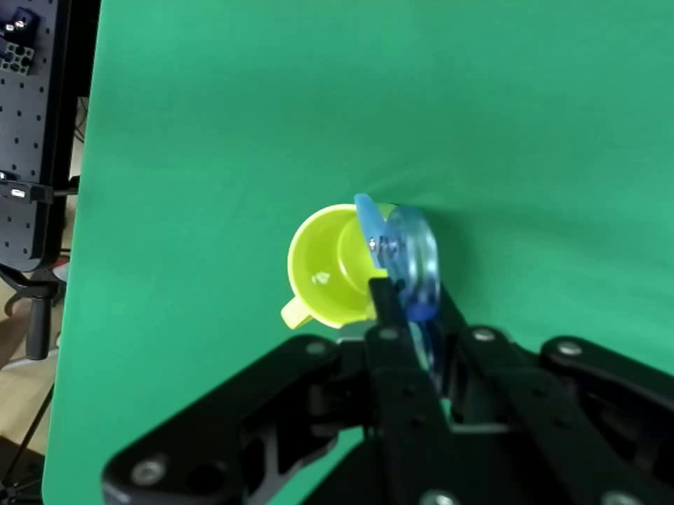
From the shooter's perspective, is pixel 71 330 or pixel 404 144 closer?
pixel 404 144

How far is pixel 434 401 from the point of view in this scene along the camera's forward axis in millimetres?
96

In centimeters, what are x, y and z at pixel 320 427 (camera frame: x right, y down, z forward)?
(-0.4, 4.2, 12.2)

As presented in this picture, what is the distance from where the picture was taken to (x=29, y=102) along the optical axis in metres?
0.550

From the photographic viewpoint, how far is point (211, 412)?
97 mm

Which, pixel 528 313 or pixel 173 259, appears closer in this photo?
pixel 528 313

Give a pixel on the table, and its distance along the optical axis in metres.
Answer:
(567, 155), 0.384 metres

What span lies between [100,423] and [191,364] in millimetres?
153

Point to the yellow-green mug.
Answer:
(316, 264)

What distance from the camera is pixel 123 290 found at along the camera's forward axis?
1.769 ft

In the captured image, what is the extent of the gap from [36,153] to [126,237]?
14.5cm

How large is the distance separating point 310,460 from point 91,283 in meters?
0.507

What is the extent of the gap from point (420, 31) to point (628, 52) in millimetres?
146

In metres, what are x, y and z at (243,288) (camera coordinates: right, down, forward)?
(-0.089, 0.035, 0.489)

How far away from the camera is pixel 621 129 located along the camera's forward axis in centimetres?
37.2

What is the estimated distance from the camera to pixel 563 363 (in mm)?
118

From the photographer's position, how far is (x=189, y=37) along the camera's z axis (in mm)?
477

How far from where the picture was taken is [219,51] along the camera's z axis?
46.8cm

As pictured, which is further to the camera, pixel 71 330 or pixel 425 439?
pixel 71 330
